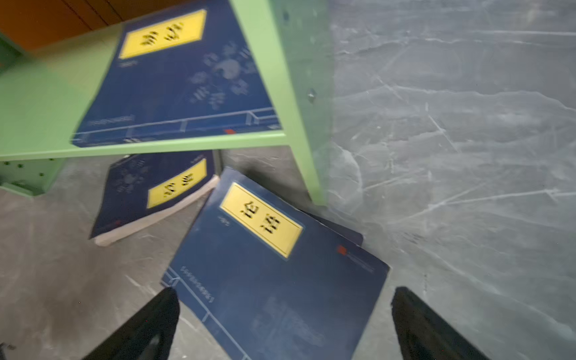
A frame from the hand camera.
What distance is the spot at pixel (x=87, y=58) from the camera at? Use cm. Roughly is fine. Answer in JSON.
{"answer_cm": 27}
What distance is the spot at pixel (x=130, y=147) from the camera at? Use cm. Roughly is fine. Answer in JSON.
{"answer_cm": 17}
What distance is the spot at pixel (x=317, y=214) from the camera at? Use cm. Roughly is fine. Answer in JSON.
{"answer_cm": 24}
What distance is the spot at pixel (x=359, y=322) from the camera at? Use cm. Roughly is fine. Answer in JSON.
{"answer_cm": 17}
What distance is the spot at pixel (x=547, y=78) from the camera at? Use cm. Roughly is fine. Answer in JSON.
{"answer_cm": 24}
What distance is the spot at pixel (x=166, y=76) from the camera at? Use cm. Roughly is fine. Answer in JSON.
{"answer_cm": 18}
